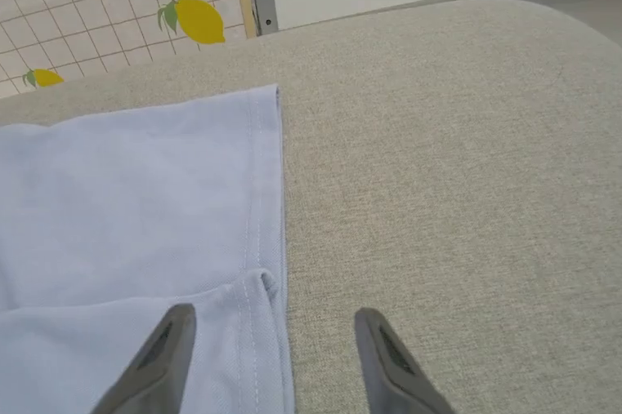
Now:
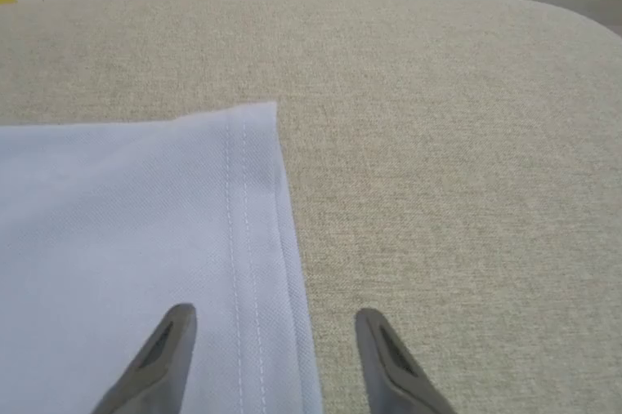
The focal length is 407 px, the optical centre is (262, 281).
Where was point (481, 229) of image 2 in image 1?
[430, 169]
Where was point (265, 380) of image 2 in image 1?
[286, 275]
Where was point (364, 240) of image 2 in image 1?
[346, 188]
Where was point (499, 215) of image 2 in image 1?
[444, 157]
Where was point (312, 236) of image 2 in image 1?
[310, 191]
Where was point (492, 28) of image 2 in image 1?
[441, 29]
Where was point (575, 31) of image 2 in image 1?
[513, 16]
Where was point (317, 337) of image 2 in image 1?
[318, 248]
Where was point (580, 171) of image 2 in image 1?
[510, 118]
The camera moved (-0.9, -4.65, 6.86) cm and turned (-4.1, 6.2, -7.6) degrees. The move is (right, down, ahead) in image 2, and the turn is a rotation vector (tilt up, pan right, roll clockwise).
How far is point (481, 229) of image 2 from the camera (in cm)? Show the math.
In image 1: (430, 169)
Lens distortion: small
With the camera's turn undone = (430, 169) rotated by (4.1, -6.2, 7.6) degrees = (398, 162)
Parallax in x = 398 - 481 = -83 px
Pixels from centre = 398 - 262 = 136 px
Depth = (focal length · move right - pixels from centre · move ahead) / parallax = (407 · (-0.9) - 136 · 6.86) / (-83) = (-366.3 - 932.96) / (-83) = -1299.26 / (-83) = 15.7 cm
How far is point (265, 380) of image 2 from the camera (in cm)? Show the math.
In image 1: (286, 275)
Lens distortion: small
With the camera's turn undone = (286, 275) rotated by (4.1, -6.2, 7.6) degrees = (245, 246)
Parallax in y = 246 - 380 = -134 px
Pixels from centre = 246 - 281 = -35 px
Depth = (focal length · move down - pixels from centre · move ahead) / parallax = (407 · (-4.65) - (-35) · 6.86) / (-134) = (-1892.55 - (-240.1)) / (-134) = -1652.45 / (-134) = 12.3 cm
